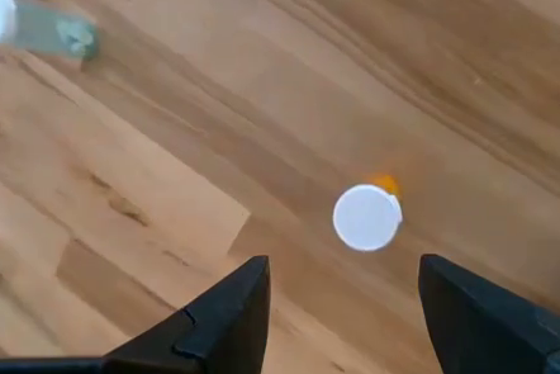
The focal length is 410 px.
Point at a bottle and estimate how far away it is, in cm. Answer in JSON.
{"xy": [6, 20], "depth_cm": 19.7}
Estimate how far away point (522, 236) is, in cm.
21.0
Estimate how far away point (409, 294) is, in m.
0.230
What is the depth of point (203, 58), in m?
0.237
